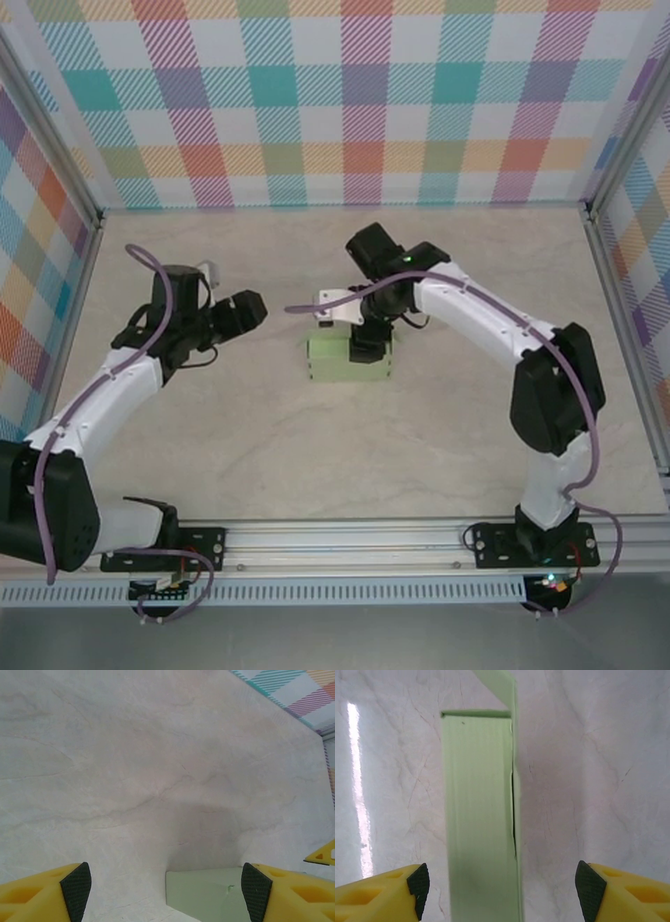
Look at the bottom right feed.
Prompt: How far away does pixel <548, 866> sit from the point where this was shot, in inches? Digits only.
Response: 9.1

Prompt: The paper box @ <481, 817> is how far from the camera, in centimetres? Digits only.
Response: 11.4

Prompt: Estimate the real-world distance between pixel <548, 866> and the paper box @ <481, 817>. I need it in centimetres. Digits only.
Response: 14.8

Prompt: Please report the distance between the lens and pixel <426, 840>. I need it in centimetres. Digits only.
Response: 21.0

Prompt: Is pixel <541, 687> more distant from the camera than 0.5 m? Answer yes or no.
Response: No

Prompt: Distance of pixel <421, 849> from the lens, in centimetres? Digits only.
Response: 21.0

